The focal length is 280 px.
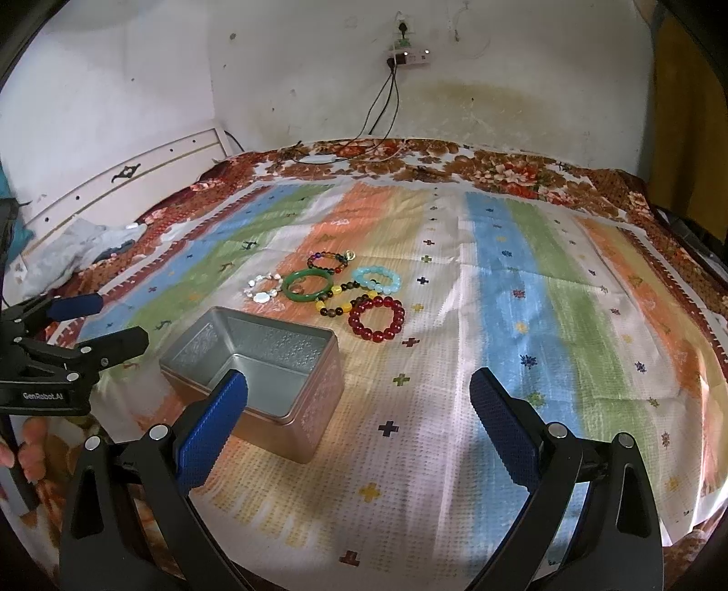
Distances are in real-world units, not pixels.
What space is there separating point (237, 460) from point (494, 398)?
20.8 cm

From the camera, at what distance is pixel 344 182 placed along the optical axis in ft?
2.585

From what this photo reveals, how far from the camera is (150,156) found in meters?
0.777

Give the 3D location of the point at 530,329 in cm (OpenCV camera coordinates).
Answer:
(20.8, 3.9, 30.2)

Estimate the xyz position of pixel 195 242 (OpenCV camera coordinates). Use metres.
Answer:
(-0.377, -0.124, 0.542)

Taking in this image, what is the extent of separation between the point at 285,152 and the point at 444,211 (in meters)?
0.838

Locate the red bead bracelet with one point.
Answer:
[377,318]

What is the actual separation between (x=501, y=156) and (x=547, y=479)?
1.109 metres

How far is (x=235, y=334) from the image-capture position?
0.876 ft

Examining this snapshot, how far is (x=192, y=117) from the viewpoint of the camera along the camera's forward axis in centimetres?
93.8

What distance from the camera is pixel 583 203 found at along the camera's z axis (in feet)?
2.206

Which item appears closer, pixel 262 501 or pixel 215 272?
pixel 262 501

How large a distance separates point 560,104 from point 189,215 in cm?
139.9

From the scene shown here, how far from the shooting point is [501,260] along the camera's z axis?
16.44 inches

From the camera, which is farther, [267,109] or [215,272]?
[267,109]

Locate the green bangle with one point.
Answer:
(307, 286)

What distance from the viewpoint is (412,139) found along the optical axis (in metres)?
0.975

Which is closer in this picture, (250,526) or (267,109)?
(250,526)

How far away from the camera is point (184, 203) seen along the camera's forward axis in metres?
0.788
